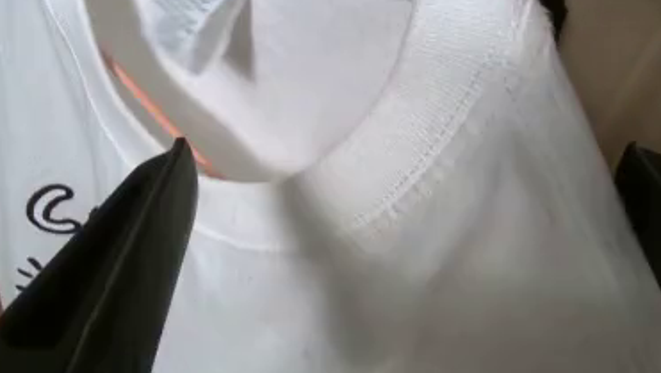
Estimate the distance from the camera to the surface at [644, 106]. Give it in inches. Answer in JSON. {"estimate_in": 23.3}
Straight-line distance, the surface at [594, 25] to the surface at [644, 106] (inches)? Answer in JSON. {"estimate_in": 4.0}
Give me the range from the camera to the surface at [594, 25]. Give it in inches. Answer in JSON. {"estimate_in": 23.7}
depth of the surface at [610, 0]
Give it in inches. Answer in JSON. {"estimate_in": 22.6}
